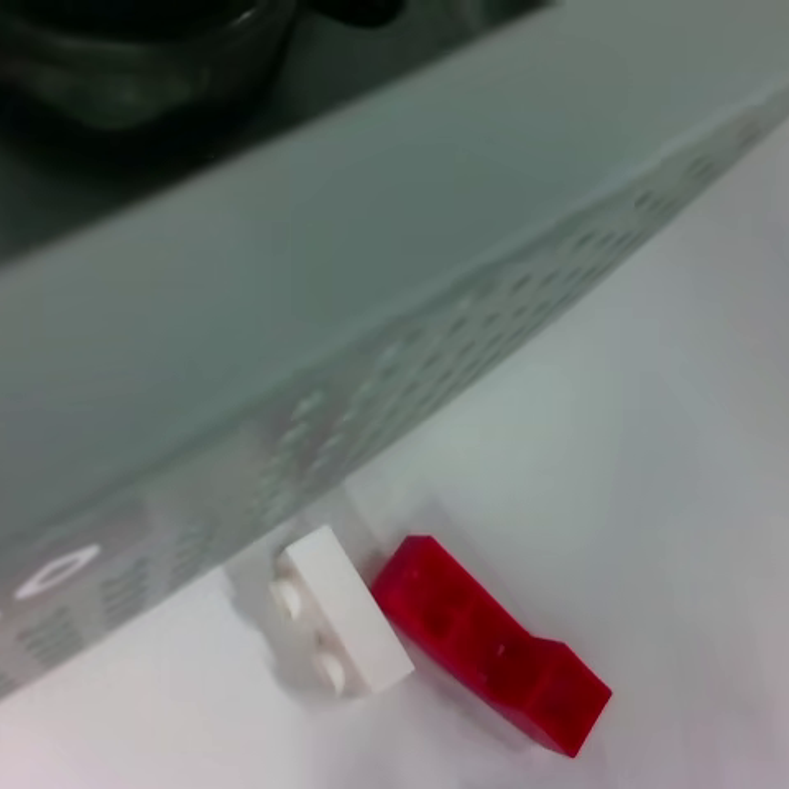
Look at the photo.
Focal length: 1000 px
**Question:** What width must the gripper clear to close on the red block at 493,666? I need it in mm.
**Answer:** I'd estimate 16 mm.

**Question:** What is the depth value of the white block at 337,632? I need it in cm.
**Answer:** The white block at 337,632 sits about 18.0 cm away.

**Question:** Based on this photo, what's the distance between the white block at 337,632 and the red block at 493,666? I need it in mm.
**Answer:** About 33 mm, straight-line.

